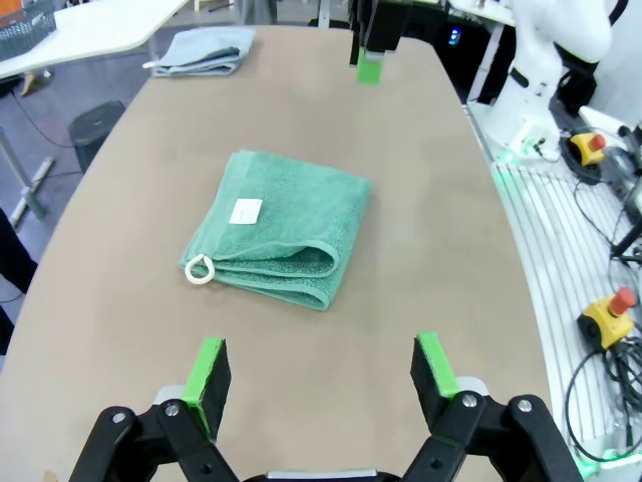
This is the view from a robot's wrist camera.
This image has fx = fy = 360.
- depth reading for the spot at [628, 200]: 69.2 cm.
- measured depth of the spot at [474, 16]: 187.7 cm.
- viewer distance to the spot at [302, 319]: 34.7 cm.
- est. distance the spot at [49, 81] to the spot at [307, 400]: 343.2 cm.
- real distance the spot at [474, 16] to the spot at [583, 103]: 123.0 cm.
